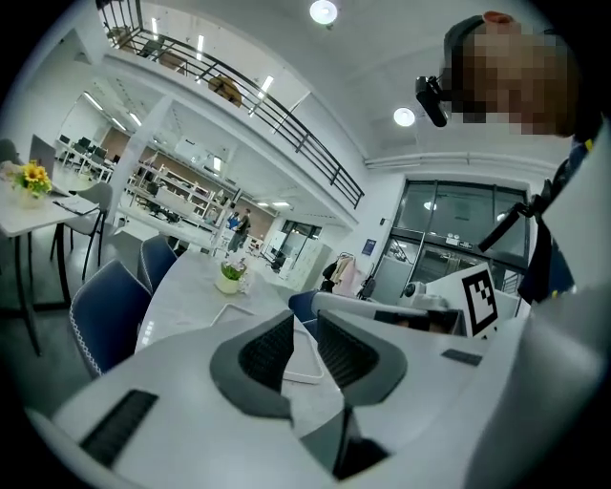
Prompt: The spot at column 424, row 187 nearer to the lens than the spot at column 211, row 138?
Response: No.

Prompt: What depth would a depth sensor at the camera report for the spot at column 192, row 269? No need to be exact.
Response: ~0.7 m.

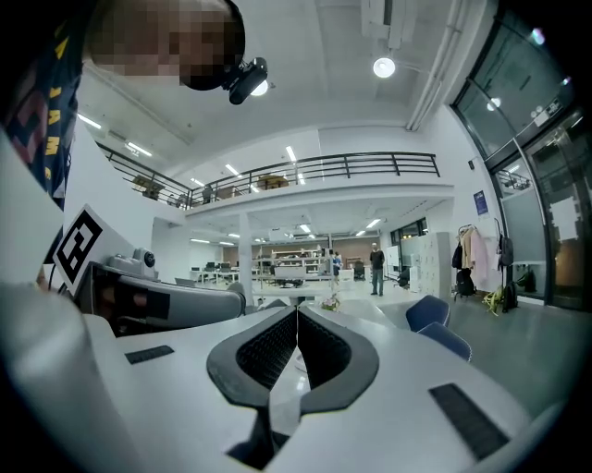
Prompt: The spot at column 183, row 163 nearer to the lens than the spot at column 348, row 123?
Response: No.

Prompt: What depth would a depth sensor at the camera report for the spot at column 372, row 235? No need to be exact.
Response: ~5.8 m.

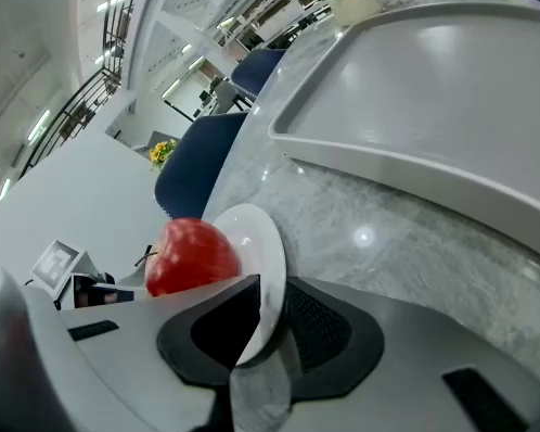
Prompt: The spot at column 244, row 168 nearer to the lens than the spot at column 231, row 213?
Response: No.

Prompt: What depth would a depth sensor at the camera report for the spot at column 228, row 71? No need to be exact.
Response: ~2.1 m.

